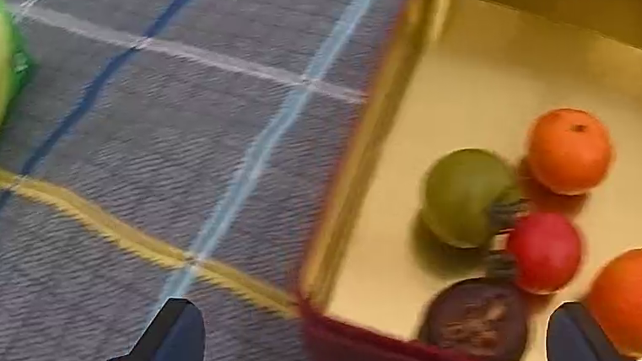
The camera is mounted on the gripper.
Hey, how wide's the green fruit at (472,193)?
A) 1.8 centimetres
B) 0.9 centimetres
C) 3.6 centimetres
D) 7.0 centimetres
C)
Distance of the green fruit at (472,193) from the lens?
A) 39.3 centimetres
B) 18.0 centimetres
B)
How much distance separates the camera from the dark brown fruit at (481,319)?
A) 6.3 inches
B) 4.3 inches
A)
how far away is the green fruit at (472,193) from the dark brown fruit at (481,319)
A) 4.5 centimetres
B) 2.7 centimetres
A)
